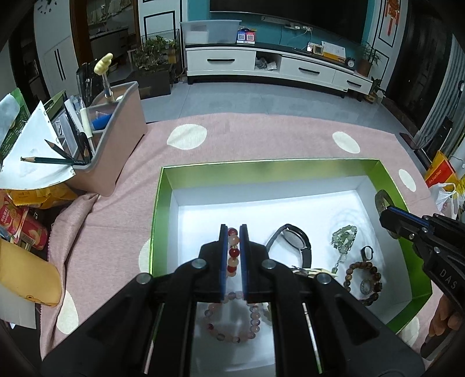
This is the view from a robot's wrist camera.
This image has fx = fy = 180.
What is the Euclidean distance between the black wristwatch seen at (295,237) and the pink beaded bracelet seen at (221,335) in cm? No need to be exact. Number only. 13
